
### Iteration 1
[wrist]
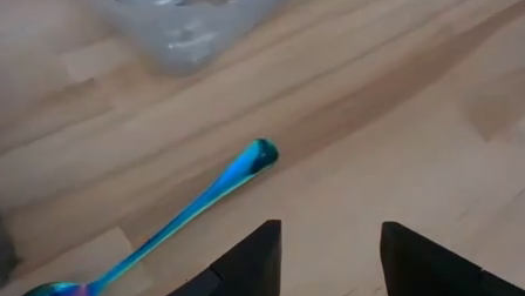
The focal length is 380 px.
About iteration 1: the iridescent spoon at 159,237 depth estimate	23.3 centimeters

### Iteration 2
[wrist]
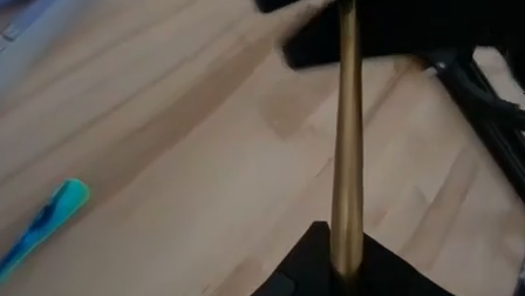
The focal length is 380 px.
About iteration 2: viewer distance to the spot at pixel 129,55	32.6 centimeters

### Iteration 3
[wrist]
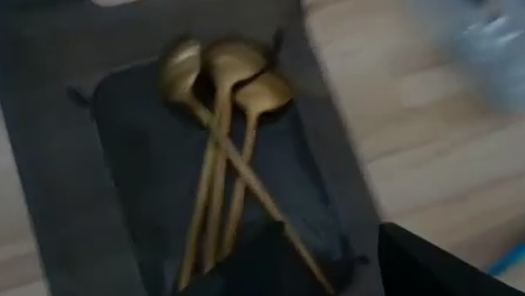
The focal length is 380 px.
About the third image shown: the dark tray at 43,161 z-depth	22.8 centimeters
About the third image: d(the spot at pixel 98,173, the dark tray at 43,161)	3.2 centimeters
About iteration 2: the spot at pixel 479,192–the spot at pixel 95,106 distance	49.0 centimeters
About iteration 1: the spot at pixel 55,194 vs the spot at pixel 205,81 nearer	the spot at pixel 55,194
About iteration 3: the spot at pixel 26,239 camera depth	21.8 centimeters
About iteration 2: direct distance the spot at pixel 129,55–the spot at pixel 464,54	44.2 centimeters
